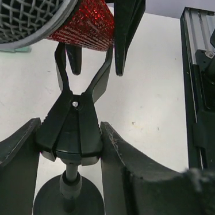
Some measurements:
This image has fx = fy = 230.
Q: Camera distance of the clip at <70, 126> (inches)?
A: 5.1 in.
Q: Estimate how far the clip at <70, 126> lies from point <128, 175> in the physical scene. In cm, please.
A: 6.7 cm.
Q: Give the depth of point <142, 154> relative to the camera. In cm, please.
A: 9.4 cm.
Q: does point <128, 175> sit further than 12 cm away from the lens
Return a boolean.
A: False
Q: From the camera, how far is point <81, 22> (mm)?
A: 114 mm.
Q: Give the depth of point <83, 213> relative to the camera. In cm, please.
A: 33.5 cm.
